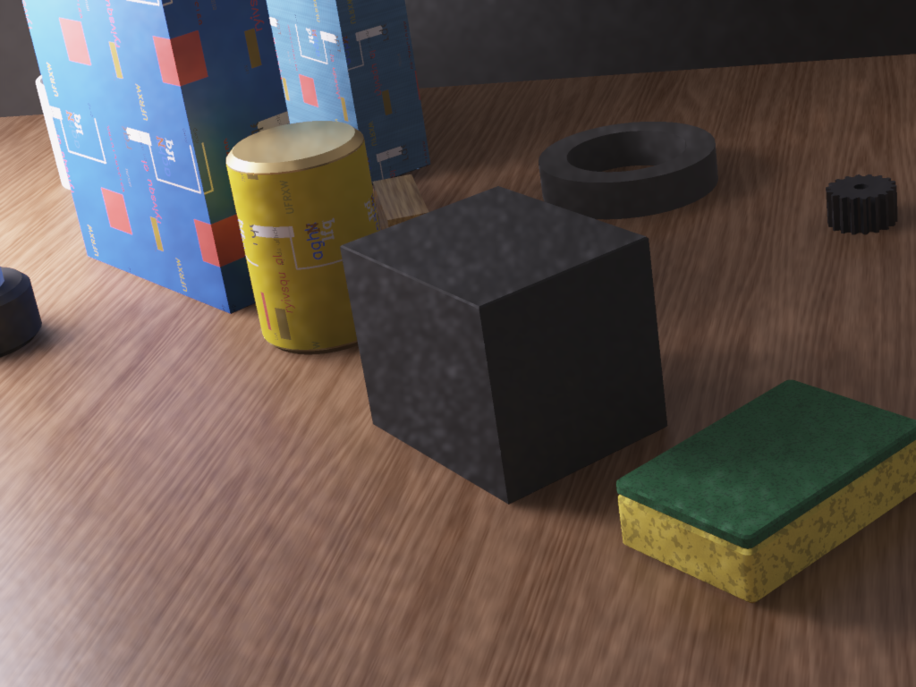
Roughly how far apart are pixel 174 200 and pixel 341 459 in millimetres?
249

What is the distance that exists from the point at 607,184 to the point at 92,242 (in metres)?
0.335

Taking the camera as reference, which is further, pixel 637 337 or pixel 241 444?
pixel 241 444

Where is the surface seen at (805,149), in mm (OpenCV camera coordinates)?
(225, -126, 1073)

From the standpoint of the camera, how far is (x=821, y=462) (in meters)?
0.657

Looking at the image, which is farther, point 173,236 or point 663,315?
point 173,236

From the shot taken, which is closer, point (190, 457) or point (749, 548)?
point (749, 548)

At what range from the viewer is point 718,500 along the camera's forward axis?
25.27 inches

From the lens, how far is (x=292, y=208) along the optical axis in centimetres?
85.4

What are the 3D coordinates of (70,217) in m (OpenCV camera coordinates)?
(-0.272, -0.088, 1.161)

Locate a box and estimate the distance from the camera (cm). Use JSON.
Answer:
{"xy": [508, 338], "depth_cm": 69.5}

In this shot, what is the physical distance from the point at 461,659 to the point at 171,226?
43.2cm

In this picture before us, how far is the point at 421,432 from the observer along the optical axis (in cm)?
76.7

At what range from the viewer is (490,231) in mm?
757

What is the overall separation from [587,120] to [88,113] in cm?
37.1

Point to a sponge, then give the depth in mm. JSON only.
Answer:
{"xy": [769, 487], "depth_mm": 645}

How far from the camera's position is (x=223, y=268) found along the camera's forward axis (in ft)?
3.115

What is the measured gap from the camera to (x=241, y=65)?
925 millimetres

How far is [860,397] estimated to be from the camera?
0.764m
